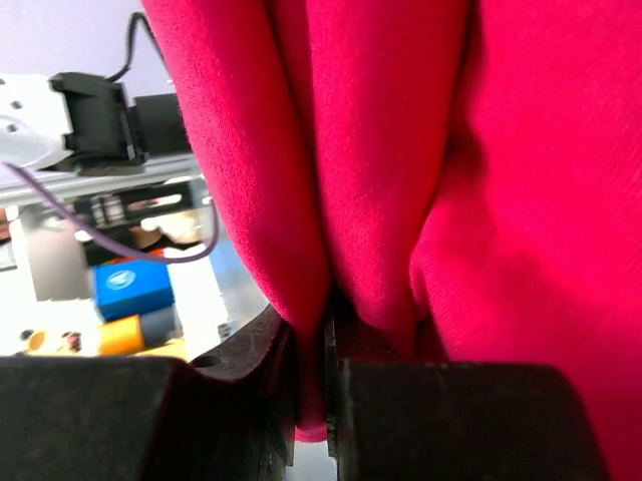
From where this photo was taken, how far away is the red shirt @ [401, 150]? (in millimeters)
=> 81
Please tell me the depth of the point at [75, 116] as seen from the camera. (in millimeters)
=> 329
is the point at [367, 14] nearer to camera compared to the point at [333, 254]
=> Yes
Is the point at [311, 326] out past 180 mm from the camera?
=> No
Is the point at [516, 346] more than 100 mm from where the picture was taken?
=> No
